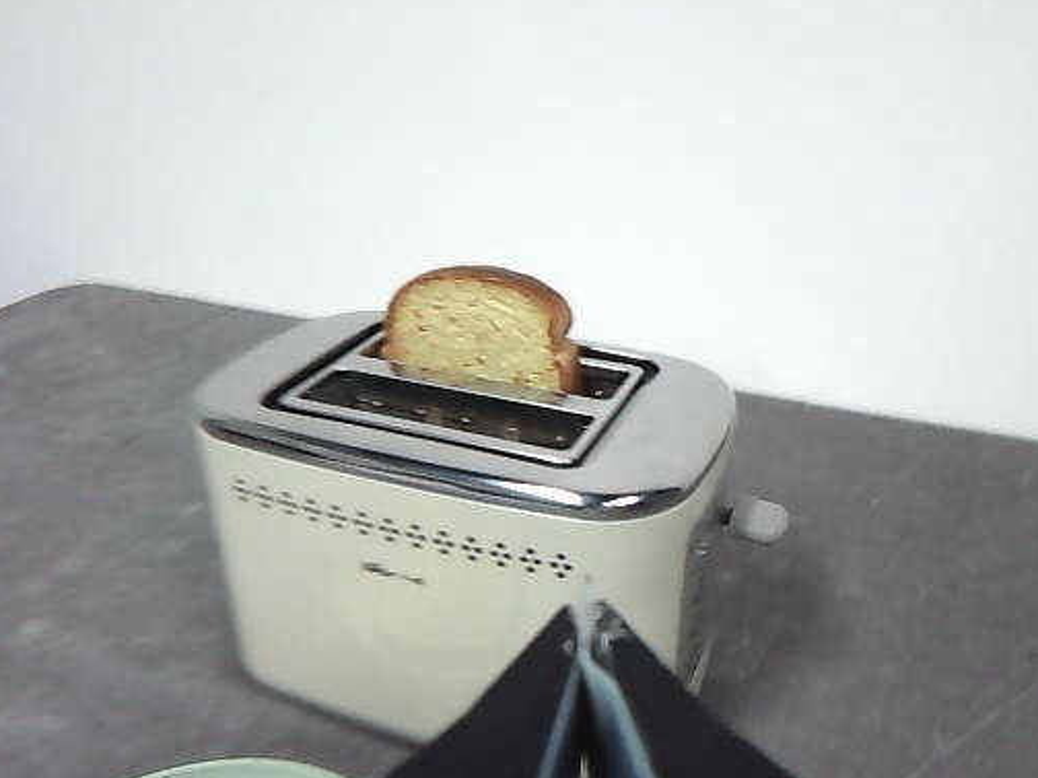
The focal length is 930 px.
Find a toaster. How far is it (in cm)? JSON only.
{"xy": [450, 538], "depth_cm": 38.8}
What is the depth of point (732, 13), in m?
0.70
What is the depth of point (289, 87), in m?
0.85
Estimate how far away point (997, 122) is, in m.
0.68
